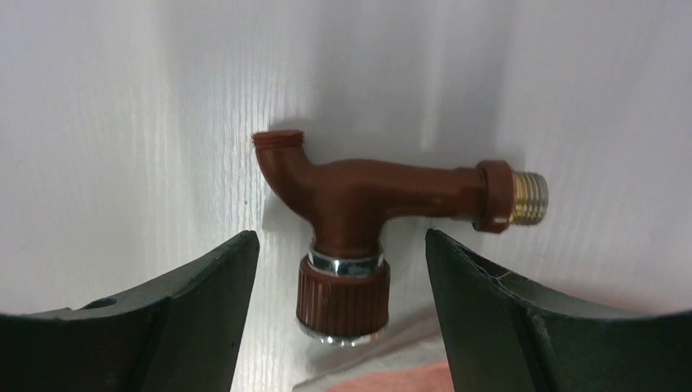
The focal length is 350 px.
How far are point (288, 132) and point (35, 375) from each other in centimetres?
10.4

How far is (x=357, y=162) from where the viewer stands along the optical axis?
0.444 feet

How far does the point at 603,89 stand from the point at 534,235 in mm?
62

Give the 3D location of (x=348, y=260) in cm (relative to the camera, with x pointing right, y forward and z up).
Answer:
(0.1, 13.0, -2.3)

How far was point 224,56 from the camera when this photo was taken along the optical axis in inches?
5.45

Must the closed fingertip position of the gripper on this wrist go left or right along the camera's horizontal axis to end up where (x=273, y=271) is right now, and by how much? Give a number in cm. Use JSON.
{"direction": "left", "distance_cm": 3.2}

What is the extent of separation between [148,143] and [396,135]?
0.107 metres

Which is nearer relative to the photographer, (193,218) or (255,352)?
(193,218)

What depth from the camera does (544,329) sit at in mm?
62

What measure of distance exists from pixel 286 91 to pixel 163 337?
0.326 ft

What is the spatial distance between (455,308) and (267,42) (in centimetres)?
11.7

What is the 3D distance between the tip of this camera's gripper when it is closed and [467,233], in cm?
5.6

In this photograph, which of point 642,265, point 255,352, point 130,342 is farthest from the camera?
point 255,352

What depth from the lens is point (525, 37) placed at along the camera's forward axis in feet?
0.417

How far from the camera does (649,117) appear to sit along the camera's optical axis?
13.2 cm

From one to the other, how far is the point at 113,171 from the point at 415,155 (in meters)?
0.135

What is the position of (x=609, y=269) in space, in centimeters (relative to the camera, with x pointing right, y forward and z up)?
(11.7, 15.4, -3.2)

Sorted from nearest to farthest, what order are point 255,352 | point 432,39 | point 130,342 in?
point 130,342 → point 432,39 → point 255,352

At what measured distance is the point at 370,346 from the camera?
0.168 meters

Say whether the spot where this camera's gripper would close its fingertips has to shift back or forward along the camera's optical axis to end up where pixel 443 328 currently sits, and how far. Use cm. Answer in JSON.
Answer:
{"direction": "back", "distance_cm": 2.4}

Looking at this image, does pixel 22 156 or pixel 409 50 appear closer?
pixel 409 50

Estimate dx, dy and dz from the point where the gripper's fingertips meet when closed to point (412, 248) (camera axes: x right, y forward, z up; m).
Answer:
(0.032, 0.010, -0.006)

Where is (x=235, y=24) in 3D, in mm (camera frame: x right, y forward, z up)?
(-42, 134, 66)

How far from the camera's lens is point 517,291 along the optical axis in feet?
0.269

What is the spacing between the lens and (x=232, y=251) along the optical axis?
116 mm

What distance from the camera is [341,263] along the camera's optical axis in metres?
0.130

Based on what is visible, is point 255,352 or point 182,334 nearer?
point 182,334
